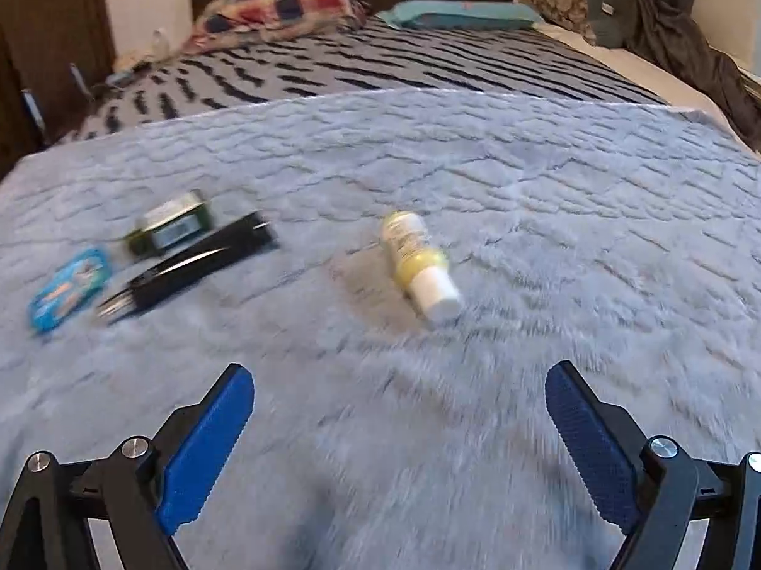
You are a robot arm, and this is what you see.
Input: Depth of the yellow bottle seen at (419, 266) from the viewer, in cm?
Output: 22 centimeters.
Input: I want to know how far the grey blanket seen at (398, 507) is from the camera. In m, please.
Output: That's 0.14 meters.
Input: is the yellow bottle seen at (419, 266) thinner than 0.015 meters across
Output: no
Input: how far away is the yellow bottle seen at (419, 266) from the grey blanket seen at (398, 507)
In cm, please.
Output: Somewhere around 13 centimeters.
